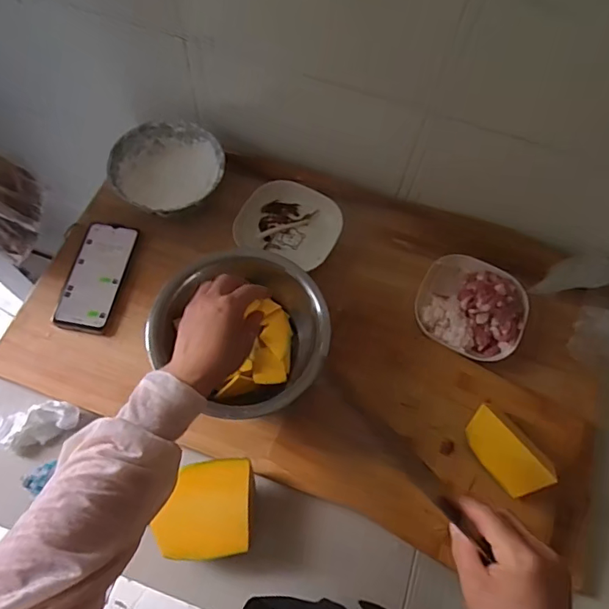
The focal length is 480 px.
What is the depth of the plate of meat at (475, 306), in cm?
65.3
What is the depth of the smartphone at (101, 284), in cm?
66.1
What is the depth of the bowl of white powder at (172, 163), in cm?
71.2
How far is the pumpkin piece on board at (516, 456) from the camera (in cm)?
55.2
